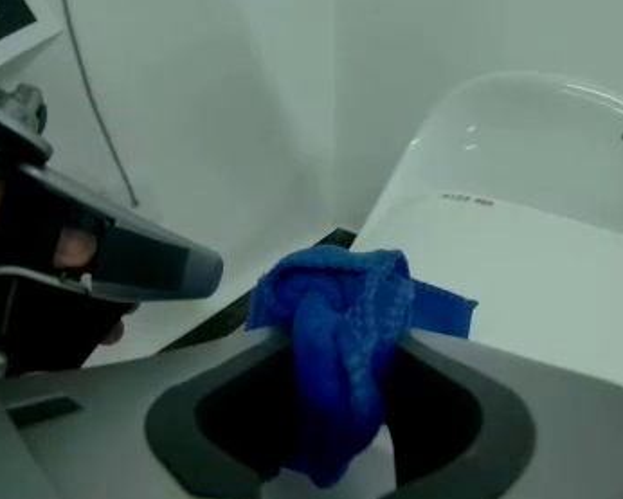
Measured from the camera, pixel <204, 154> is 52.0 cm away.
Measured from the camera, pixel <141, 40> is 33.4 cm away.
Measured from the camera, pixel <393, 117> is 64.6 cm away.
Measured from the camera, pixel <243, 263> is 72.2 cm away.
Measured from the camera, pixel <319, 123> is 72.6 cm away.
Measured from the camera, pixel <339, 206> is 91.7 cm away.
